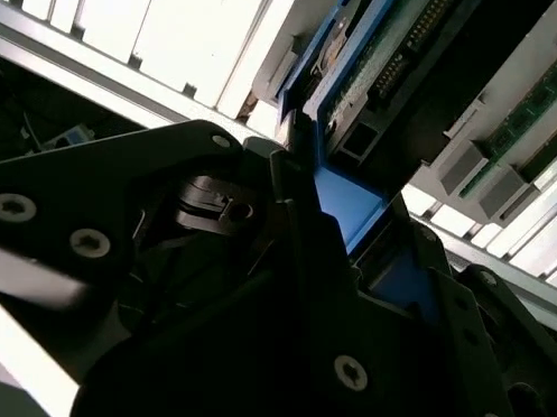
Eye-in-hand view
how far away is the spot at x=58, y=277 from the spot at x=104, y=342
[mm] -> Around 13 millimeters.
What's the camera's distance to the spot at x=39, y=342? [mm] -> Around 65 millimeters.
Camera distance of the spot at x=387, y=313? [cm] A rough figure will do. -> Around 9 centimeters.
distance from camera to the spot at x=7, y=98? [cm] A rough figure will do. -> Around 118 centimeters.
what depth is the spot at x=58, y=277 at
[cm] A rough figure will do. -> Around 6 centimeters.
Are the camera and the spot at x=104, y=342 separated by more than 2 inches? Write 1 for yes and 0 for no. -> 1
